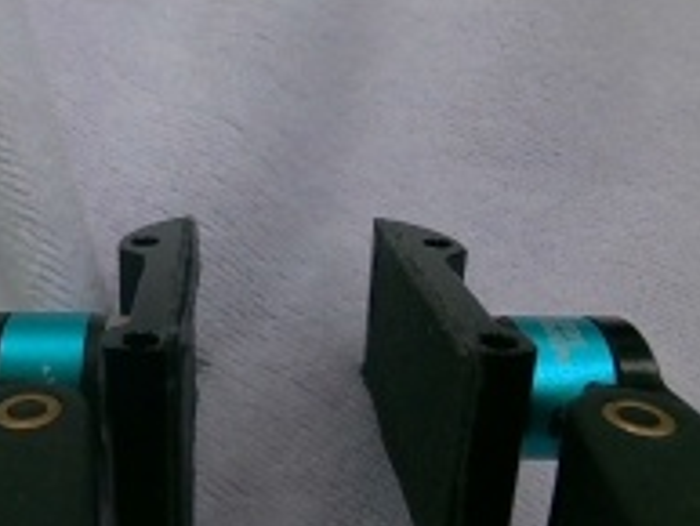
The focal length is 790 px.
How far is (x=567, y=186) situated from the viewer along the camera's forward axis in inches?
5.50

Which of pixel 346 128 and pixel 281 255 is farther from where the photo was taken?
pixel 346 128

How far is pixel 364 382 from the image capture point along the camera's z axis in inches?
4.26

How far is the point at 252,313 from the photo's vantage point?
112 millimetres

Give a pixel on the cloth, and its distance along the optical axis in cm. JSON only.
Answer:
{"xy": [527, 34], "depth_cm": 15.6}

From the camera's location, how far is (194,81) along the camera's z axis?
0.440 feet

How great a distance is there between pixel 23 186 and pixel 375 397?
54 mm

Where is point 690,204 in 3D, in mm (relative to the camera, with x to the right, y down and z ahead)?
(56, -10, 143)

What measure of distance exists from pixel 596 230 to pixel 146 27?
3.32 inches

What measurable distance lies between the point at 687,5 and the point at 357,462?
118 millimetres

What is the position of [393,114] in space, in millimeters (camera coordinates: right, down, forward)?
(7, -26, 139)

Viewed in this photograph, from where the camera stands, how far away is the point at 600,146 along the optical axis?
145 mm

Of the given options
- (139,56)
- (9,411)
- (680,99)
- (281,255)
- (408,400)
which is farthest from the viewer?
(680,99)

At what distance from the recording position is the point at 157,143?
0.414 feet

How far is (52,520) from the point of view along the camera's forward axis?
0.177ft

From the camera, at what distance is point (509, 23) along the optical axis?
15.6 centimetres

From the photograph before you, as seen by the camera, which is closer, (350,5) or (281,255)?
(281,255)
